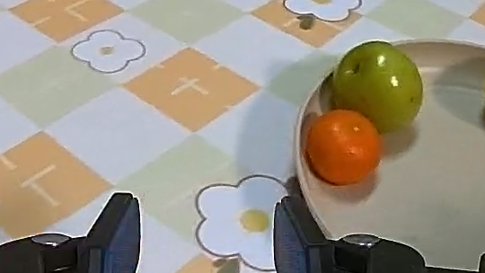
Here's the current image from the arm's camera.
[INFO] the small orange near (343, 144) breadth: 36 millimeters
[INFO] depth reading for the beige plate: 317 millimeters
